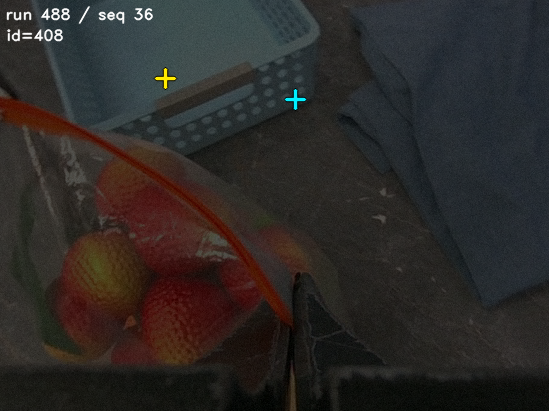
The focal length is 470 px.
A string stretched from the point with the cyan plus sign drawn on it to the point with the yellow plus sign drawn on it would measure 5.6 inches.
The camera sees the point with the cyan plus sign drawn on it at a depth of 17.1 inches.
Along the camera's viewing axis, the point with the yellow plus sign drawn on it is 19.2 inches out.
